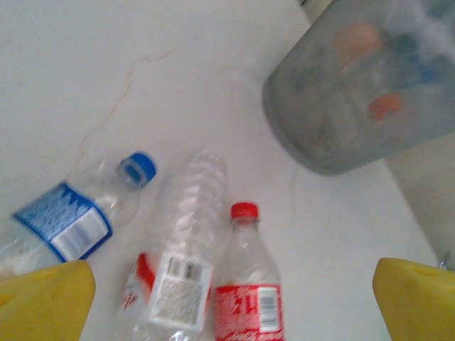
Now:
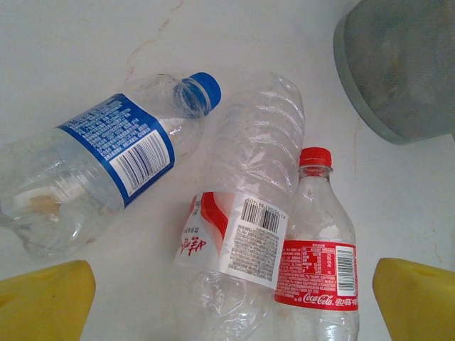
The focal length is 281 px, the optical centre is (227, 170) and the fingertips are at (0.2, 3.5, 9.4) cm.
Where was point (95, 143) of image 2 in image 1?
[41, 226]
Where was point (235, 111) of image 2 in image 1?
[167, 182]
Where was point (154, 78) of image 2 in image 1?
[95, 165]
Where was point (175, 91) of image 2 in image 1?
[113, 173]
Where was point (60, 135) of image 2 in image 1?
[13, 221]
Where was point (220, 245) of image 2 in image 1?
[148, 298]
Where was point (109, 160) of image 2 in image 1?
[52, 238]
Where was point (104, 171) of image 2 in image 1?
[49, 247]
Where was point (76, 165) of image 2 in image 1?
[25, 244]
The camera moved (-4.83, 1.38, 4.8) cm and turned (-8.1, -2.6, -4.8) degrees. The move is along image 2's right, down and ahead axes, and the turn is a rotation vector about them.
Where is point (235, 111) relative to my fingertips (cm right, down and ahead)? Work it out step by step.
Same point in image 1: (167, 182)
Lens distortion: small
Without the rotation = (167, 182) rotated by (8.1, 2.6, 4.8) degrees = (181, 138)
Shift in x = 181 - 235 = -54 px
Pixels from centre = 181 - 227 = -46 px
Depth = (focal length * move right - pixels from centre * move ahead) / shift = (281 * (-4.83) - (-46) * 4.8) / (-54) = (-1357.23 - (-220.8)) / (-54) = -1136.43 / (-54) = 21.0 cm
Right of the camera = (x - centre x) * depth / focal length = (235 - 227) * 21.0 / 281 = 0.6 cm
Down from the camera = (y - centre y) * depth / focal length = (111 - 170) * 21.0 / 281 = -4.4 cm
From the fingertips = (right, down, depth) - fingertips = (0.6, -4.4, 21.0) - (0.2, 3.5, 9.4) = (0.4, -7.9, 11.6) cm
Between the fingers? no
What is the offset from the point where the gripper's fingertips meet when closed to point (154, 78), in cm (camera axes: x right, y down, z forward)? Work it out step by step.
Same point in image 1: (95, 165)
Lens distortion: small
Without the rotation = (95, 165) rotated by (8.1, 2.6, 4.8) degrees = (111, 115)
Shift in x = 111 - 154 = -43 px
Pixels from centre = 111 - 227 = -116 px
Depth = (focal length * move right - pixels from centre * move ahead) / shift = (281 * (-4.83) - (-116) * 4.8) / (-43) = (-1357.23 - (-556.8)) / (-43) = -800.43 / (-43) = 18.6 cm
Right of the camera = (x - centre x) * depth / focal length = (154 - 227) * 18.6 / 281 = -4.8 cm
Down from the camera = (y - centre y) * depth / focal length = (78 - 170) * 18.6 / 281 = -6.1 cm
From the fingertips = (right, down, depth) - fingertips = (-4.8, -6.1, 18.6) - (0.2, 3.5, 9.4) = (-5.0, -9.6, 9.2) cm
Between the fingers? no
